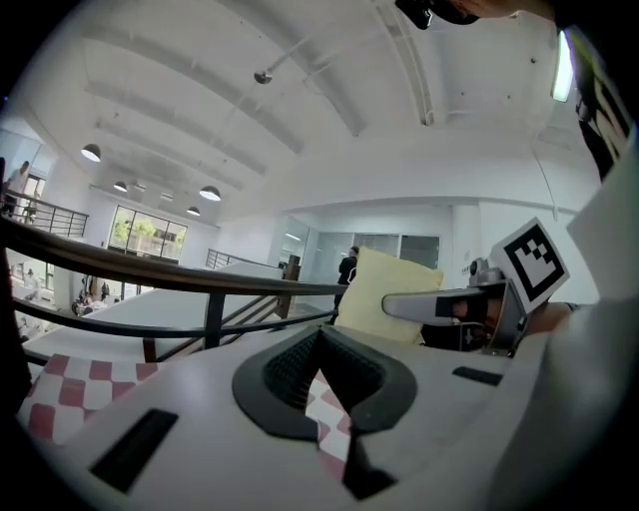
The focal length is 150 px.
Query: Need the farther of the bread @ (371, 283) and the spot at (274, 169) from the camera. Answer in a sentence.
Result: The spot at (274, 169) sits farther back.
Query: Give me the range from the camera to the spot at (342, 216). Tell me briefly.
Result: About 4.05 metres.
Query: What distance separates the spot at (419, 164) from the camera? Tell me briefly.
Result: 1.55 metres, roughly.
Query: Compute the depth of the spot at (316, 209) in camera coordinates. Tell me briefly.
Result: 2.53 metres from the camera.
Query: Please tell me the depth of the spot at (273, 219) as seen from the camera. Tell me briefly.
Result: About 3.45 metres.
